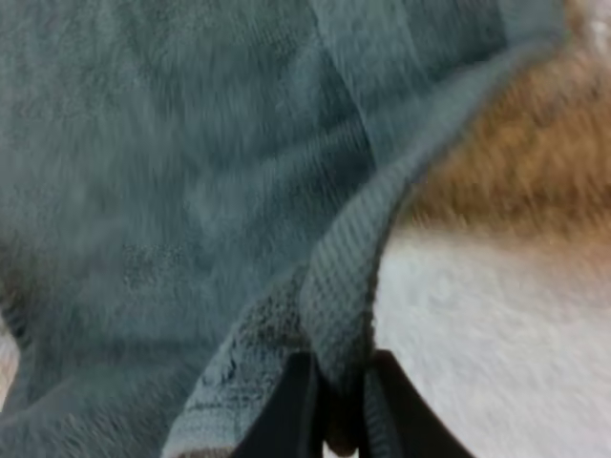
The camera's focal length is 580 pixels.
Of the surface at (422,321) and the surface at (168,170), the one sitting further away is the surface at (422,321).
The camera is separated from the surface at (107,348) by 20.8 cm.
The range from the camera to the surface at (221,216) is 17.7 cm.
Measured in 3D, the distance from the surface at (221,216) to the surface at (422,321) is 9.5 cm.
